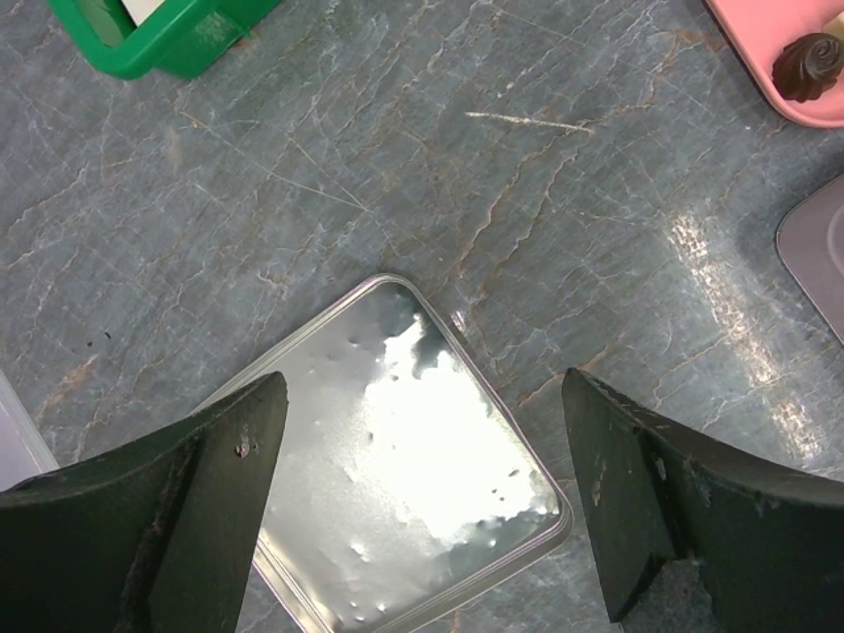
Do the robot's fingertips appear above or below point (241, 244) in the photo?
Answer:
below
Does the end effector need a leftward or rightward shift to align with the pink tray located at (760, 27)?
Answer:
right
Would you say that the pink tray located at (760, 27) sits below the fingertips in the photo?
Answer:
no
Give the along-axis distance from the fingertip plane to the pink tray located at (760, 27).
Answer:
approximately 18.6 cm
